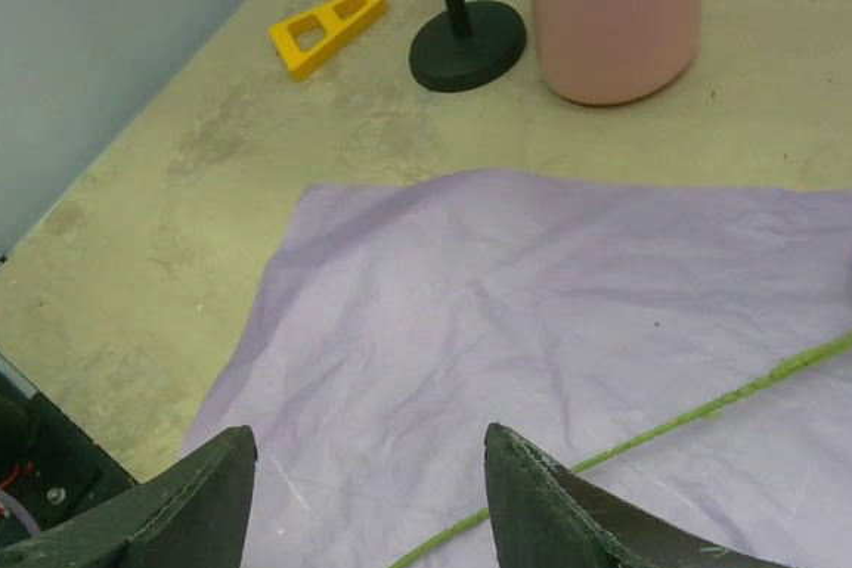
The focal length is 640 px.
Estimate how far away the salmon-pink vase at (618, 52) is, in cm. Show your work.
Real span: about 11.8 cm
Edges: (536, 52), (696, 52)
Span in pixels = 696 - 536 = 160 px
Distance from the camera = focal length * real span / span in pixels = 640 * 11.8 / 160 = 47.2 cm
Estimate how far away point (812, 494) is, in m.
0.338
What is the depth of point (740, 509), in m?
0.347
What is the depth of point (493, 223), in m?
0.484
